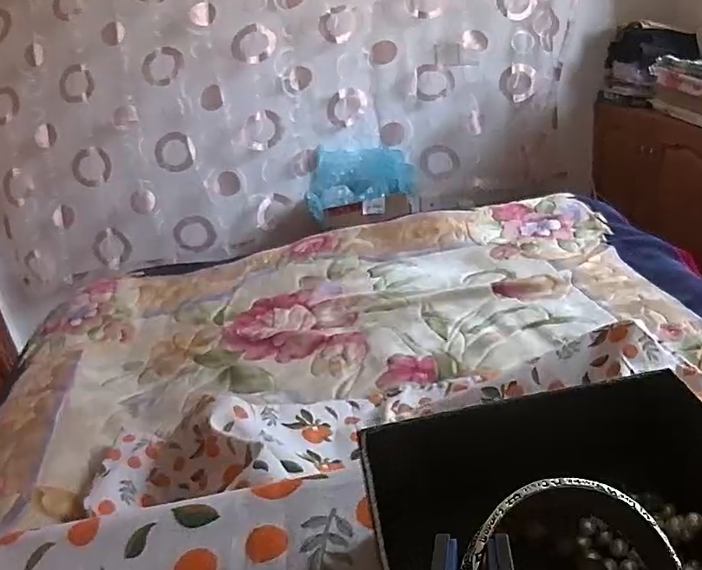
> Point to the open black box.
(534, 435)
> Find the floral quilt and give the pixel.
(344, 314)
